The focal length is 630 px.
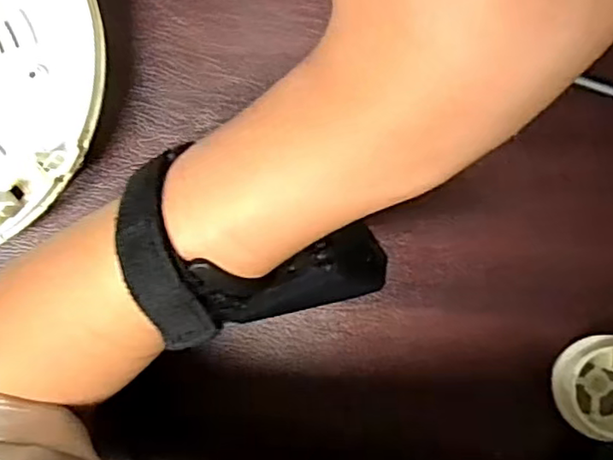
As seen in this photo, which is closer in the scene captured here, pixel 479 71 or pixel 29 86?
pixel 479 71

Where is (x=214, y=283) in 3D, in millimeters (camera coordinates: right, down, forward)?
(-31, 17, 205)

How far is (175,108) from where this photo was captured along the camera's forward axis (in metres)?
0.339

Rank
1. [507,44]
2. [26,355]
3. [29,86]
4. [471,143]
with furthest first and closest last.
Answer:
[29,86]
[26,355]
[471,143]
[507,44]

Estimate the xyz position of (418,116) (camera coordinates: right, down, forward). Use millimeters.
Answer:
(27, -28, 159)

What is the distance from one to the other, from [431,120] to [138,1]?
0.241m

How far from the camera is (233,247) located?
7.54 inches

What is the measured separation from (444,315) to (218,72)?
0.570 feet

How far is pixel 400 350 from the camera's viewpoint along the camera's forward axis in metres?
0.340

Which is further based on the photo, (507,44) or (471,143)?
(471,143)

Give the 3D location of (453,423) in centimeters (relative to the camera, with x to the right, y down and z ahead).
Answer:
(7.0, 9.4, 33.4)

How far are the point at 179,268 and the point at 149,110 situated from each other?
0.169m

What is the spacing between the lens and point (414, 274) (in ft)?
1.123

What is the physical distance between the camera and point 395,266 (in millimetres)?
343

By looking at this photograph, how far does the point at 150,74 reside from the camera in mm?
339

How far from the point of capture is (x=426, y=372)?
1.111 feet

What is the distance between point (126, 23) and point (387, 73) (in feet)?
0.774

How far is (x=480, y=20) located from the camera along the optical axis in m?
0.141

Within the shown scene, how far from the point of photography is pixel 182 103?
33.9 cm

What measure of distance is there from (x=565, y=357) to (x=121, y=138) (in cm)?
25.0

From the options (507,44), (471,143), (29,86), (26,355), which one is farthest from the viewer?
(29,86)

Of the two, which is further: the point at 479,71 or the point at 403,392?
the point at 403,392
